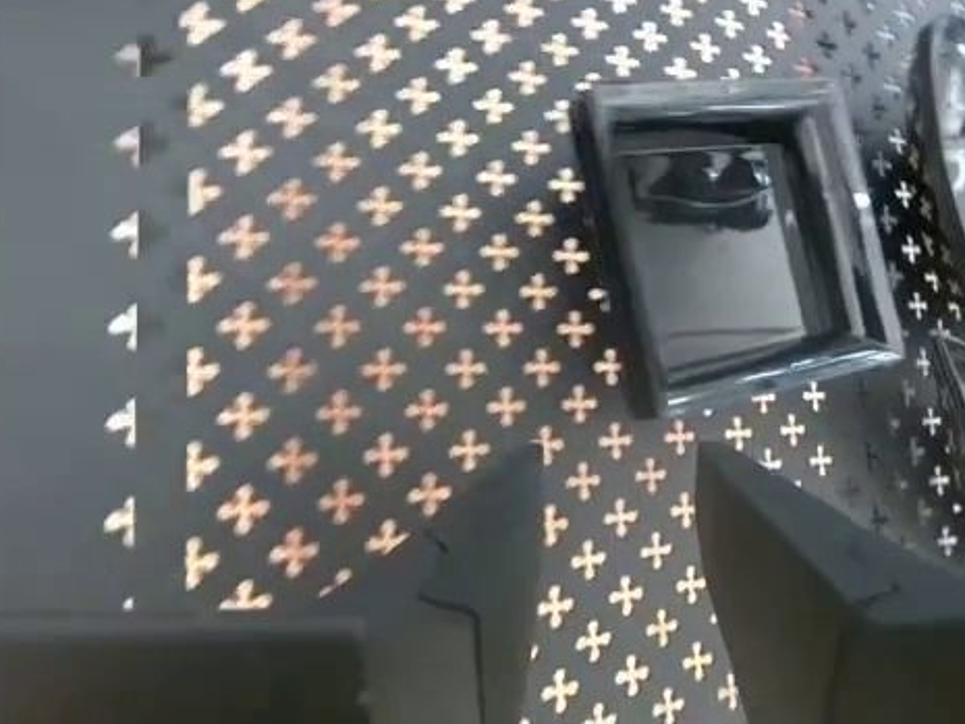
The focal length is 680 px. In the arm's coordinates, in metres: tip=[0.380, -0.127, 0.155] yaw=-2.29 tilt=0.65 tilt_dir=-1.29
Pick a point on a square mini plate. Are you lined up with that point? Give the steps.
Square mini plate: pixel (727, 193)
Going straight down, the gripper lands at: (560, 473)
Gap right in the image ≈ 0.036 m
Gap up in the image ≈ 0.062 m
Image right, in the arm's axes = (cos(yaw), sin(yaw)) = (cos(-2.29), sin(-2.29)) = (-0.659, -0.752)
Image up, in the arm's axes = (-sin(yaw), cos(yaw)) = (0.752, -0.659)
Move = gap right × image right + gap up × image up = 0.036 × (-0.659, -0.752) + 0.062 × (0.752, -0.659) = (0.023, -0.068) m
Target = tip + move = (0.380, -0.127) + (0.023, -0.068) = (0.403, -0.195) m
Length of the move = √(0.023² + (-0.068)²) = 0.072 m
Lined up (within 0.02 m)? 0.072 ≥ 0.02, so no
